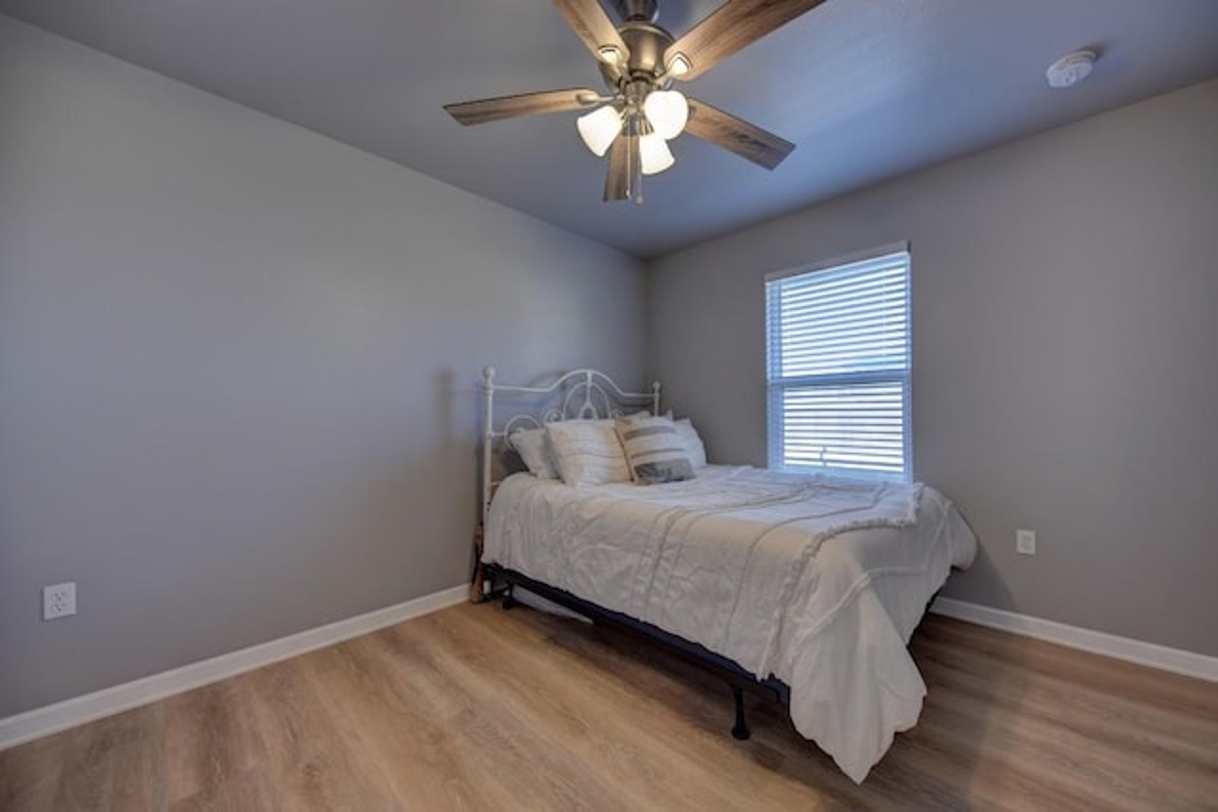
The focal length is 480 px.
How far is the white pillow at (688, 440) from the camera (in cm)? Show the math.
Edges: (682, 417), (703, 467)
True size ≈ 37.4 cm
Size in pixels = sqrt((703 - 682)^2 + (467 - 417)^2) = 54 px
Distance = focal length * true size / size in pixels = 480 * 37.4 / 54 = 332.4 cm
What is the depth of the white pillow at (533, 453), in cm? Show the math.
Edges: (525, 429), (540, 478)
True size ≈ 30.7 cm
Size in pixels = sqrt((540 - 525)^2 + (478 - 429)^2) = 51 px
Distance = focal length * true size / size in pixels = 480 * 30.7 / 51 = 288.9 cm
